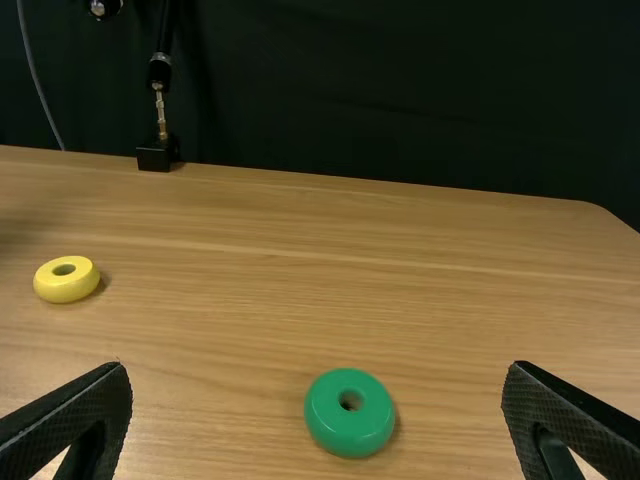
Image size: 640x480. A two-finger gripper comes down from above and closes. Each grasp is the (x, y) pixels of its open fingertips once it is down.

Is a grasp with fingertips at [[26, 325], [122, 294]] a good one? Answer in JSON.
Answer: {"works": false, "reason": "misses"}

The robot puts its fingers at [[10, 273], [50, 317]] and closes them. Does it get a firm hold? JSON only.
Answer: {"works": false, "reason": "slips"}

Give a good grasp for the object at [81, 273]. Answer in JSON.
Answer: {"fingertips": [[21, 298], [113, 273]]}

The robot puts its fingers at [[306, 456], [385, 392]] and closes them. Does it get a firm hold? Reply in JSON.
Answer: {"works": true}

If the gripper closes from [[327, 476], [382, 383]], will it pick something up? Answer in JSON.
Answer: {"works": true}

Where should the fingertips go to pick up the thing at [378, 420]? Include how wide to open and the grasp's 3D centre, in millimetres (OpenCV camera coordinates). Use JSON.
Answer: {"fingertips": [[289, 401], [408, 438]], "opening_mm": 79, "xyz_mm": [22, 115, 250]}

